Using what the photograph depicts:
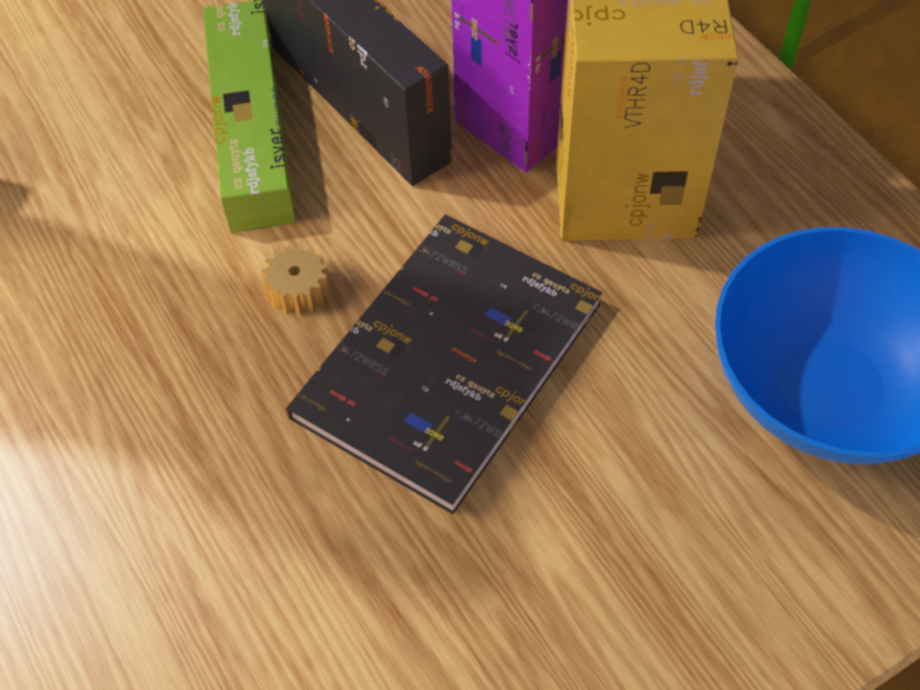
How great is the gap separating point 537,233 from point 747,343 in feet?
0.53

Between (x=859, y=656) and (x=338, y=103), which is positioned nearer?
(x=859, y=656)

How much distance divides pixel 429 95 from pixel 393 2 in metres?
0.19

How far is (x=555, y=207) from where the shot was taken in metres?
0.85

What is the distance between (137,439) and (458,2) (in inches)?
13.38

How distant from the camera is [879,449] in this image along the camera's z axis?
28.53 inches

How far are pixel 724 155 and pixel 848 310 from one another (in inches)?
6.02

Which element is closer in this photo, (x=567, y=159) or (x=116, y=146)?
(x=567, y=159)

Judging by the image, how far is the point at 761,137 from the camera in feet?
2.88

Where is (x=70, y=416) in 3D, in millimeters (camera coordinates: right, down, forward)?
(-240, 44, 767)

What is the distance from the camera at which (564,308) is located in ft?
2.58

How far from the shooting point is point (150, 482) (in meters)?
0.74

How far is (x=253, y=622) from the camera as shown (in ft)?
2.28

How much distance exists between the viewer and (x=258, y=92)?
2.821ft

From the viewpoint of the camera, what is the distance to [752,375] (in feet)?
2.49

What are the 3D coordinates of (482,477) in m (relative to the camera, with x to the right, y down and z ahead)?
(0.013, 0.079, 0.739)

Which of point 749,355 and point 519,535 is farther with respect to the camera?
point 749,355
